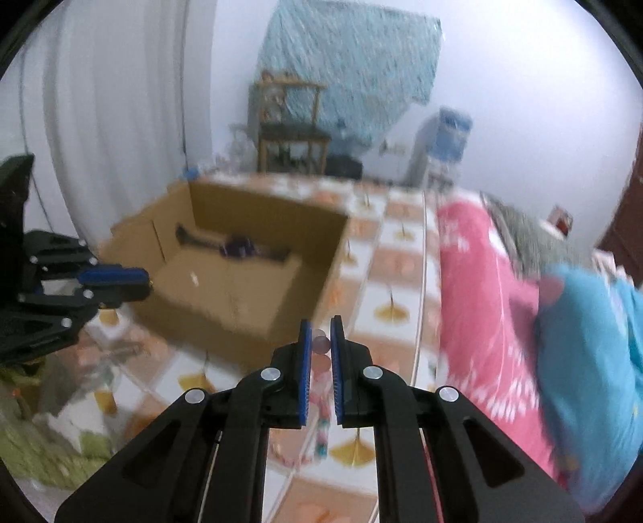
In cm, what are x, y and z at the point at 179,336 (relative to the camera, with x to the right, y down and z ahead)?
(-17.9, 9.0, 27.3)

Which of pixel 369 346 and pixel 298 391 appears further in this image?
pixel 369 346

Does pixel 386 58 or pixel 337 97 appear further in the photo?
pixel 337 97

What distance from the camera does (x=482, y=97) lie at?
115.5 cm

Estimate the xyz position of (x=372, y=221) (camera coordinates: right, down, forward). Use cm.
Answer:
(11.5, -9.4, 51.7)

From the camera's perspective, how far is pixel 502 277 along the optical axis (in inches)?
15.45

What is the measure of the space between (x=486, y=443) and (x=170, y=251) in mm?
462

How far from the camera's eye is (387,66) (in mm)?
1265

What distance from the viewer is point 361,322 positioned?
331mm

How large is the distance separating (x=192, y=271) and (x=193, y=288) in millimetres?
37

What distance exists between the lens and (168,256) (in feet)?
1.243

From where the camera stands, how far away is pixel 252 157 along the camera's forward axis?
155.1 cm

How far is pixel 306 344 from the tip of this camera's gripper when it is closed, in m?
0.034

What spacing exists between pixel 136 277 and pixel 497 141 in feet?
6.852

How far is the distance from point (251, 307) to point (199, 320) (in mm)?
132

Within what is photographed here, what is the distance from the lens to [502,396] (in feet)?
0.730

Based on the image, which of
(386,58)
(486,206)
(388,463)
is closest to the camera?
(388,463)

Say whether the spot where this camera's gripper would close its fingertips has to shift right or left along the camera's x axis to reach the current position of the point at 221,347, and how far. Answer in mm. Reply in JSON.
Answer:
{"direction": "left", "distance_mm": 104}

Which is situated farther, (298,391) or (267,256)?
(267,256)

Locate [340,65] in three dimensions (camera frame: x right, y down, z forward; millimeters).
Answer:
(158, -1440, 1350)

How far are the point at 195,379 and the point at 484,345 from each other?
39.1 centimetres

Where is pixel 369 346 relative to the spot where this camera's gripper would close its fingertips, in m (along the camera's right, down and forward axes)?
(0.064, 0.066, 0.173)

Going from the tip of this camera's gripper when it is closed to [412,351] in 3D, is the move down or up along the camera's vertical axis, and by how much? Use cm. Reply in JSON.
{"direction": "down", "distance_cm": 7.5}

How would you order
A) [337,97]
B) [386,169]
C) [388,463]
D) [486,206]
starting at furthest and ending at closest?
[386,169]
[337,97]
[486,206]
[388,463]

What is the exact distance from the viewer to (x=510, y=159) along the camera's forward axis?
1.341m

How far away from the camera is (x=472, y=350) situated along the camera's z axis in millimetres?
292

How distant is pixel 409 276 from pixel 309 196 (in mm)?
327
